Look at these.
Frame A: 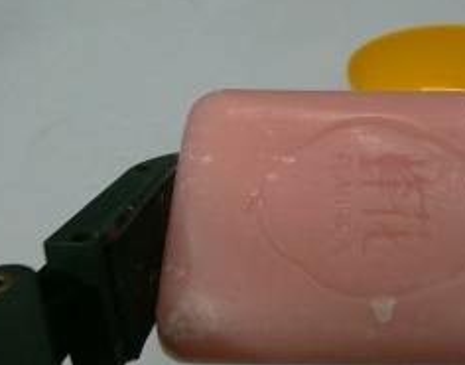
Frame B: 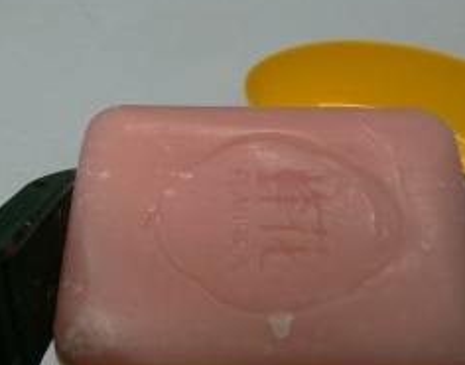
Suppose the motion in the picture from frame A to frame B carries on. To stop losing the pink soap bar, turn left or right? Left.
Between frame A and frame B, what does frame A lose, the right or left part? Right.
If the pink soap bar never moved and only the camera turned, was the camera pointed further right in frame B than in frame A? Yes.
